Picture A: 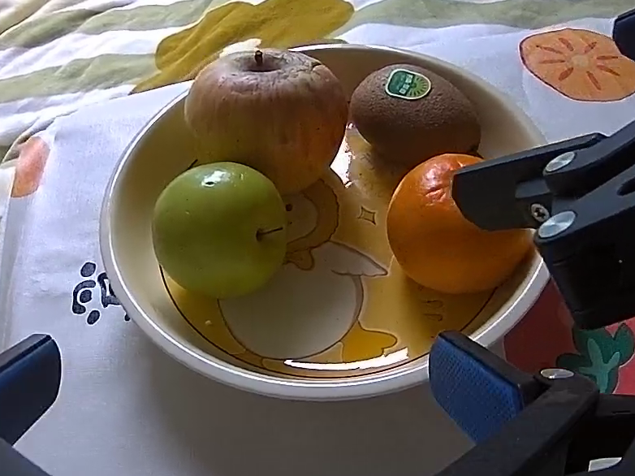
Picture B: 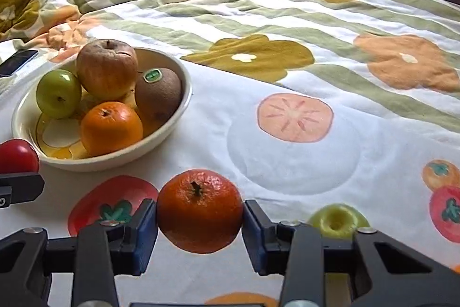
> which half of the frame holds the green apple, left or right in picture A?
Left
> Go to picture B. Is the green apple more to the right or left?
Left
